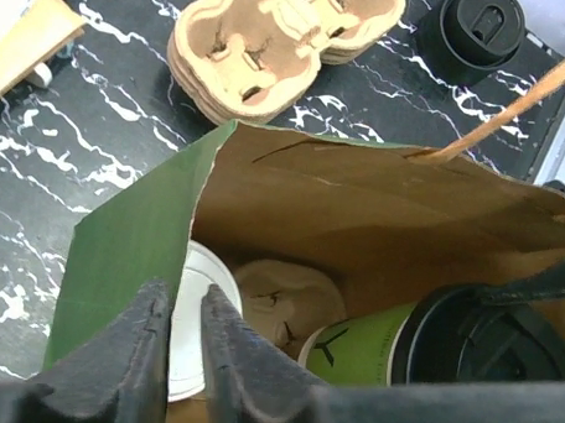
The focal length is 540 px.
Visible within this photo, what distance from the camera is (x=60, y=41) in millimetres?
394

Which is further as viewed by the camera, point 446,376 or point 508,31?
point 508,31

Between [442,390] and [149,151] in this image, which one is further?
[149,151]

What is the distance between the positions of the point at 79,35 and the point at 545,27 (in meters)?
0.525

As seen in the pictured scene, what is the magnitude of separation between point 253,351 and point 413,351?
14.8 cm

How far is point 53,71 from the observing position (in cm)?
42.4

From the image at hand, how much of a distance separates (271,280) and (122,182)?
0.154 meters

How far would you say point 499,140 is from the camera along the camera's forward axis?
58.8 cm

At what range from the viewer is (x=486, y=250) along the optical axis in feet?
0.922

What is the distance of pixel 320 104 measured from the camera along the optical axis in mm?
515

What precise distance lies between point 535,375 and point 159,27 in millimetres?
393

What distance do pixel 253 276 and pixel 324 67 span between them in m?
0.247

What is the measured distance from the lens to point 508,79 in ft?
2.010

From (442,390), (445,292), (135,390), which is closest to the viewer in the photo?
(442,390)

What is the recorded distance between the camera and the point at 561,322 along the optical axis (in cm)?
25.5

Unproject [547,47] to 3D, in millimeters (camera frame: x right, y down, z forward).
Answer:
(298, -188, 674)

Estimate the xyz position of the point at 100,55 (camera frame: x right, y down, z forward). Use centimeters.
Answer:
(-15.6, -13.5, 44.4)

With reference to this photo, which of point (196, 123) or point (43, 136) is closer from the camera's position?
point (43, 136)

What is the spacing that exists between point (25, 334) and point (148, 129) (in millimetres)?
193

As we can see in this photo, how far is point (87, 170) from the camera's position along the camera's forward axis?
416 mm

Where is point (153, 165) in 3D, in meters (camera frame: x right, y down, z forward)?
(-0.108, -0.039, 0.438)

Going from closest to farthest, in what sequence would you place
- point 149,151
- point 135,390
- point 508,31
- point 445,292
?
point 135,390 < point 445,292 < point 149,151 < point 508,31

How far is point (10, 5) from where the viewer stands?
0.373 m
